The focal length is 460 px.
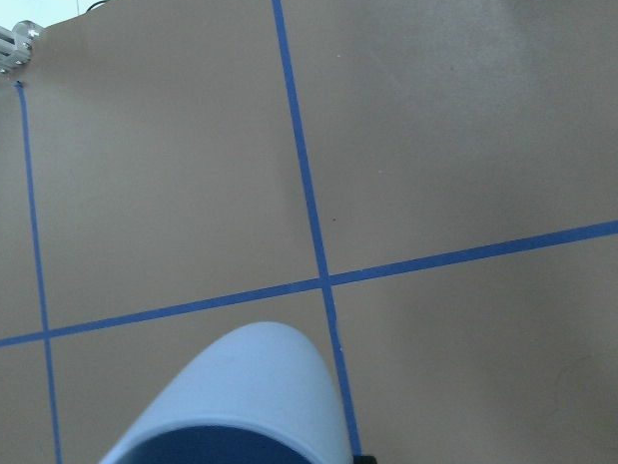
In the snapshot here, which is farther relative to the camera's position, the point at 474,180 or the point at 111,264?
the point at 111,264

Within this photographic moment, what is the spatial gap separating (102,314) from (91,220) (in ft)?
0.39

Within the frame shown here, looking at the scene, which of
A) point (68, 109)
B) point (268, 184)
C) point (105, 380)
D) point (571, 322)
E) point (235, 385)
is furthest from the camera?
point (68, 109)

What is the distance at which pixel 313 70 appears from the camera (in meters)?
0.46

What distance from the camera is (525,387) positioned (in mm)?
371

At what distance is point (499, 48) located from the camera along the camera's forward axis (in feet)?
1.30

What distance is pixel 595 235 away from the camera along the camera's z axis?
1.177ft

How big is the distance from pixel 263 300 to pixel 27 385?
14.58 inches

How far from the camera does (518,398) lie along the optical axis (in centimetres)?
37.2

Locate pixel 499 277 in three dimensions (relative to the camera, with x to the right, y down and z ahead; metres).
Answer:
(0.159, 0.038, 0.384)

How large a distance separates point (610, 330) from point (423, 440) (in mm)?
174

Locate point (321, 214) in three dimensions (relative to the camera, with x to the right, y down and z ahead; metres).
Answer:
(0.013, -0.018, 0.450)

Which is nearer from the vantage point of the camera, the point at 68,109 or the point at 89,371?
the point at 89,371

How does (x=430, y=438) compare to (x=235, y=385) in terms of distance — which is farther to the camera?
(x=430, y=438)

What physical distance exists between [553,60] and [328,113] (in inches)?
7.80

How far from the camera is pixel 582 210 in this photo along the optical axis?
363 millimetres

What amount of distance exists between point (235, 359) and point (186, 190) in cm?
39.7

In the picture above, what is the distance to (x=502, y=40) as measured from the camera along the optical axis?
395mm

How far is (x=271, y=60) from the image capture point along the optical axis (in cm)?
48.5

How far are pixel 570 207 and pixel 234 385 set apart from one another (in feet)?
1.10

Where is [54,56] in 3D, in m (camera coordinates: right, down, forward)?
(-0.344, -0.238, 0.618)

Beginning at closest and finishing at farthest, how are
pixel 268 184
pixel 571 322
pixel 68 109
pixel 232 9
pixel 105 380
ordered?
1. pixel 571 322
2. pixel 268 184
3. pixel 232 9
4. pixel 105 380
5. pixel 68 109

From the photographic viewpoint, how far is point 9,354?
615 millimetres
